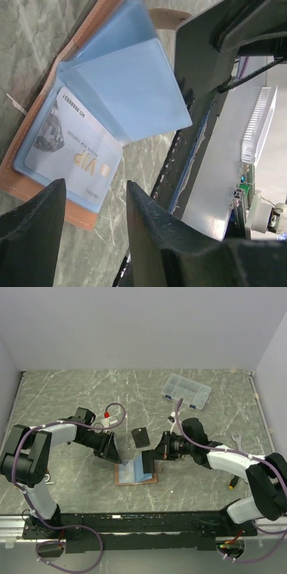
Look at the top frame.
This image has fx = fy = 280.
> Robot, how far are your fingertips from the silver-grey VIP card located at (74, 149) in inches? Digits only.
1.8
